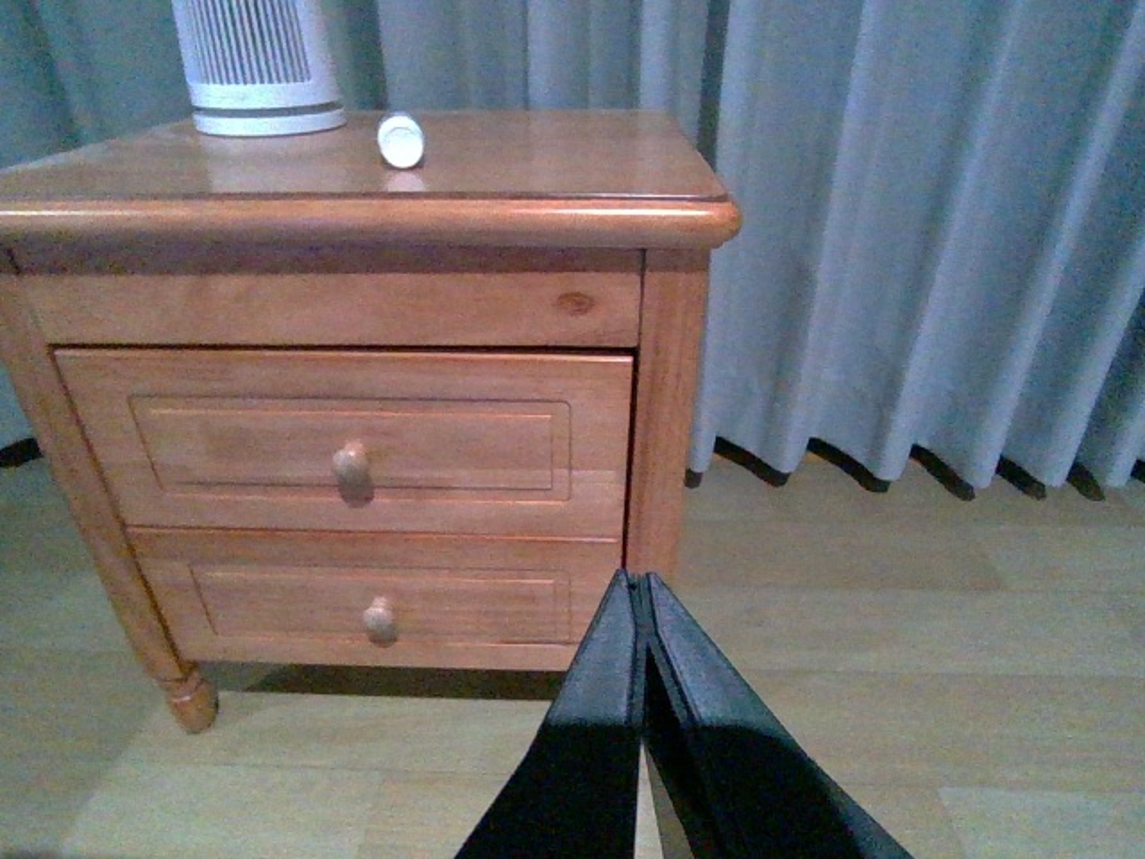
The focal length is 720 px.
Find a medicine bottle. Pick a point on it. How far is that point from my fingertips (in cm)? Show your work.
Where the fingertips would meet: at (629, 598), depth ≈ 10.0 cm
Medicine bottle: at (399, 142), depth ≈ 46.5 cm
Forward = object depth - fingertip depth = 46.5 - 10.0 = 36.5 cm
Right of the fingertips ≈ -12.1 cm
Down from the fingertips ≈ -21.7 cm
Total distance = √(forward² + right² + down²) = √(36.5² + (-12.1)² + (-21.7)²) = 44.2 cm
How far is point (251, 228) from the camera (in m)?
0.41
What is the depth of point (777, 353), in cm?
93.6
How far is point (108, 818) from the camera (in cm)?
61.4
